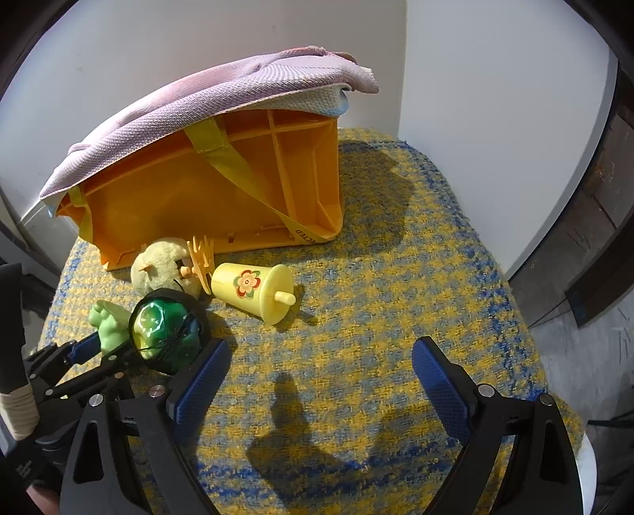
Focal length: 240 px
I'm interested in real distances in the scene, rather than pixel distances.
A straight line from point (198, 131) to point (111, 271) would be 224mm long.
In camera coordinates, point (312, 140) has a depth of 137mm.
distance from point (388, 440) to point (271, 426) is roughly 75mm
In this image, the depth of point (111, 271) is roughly 214mm.
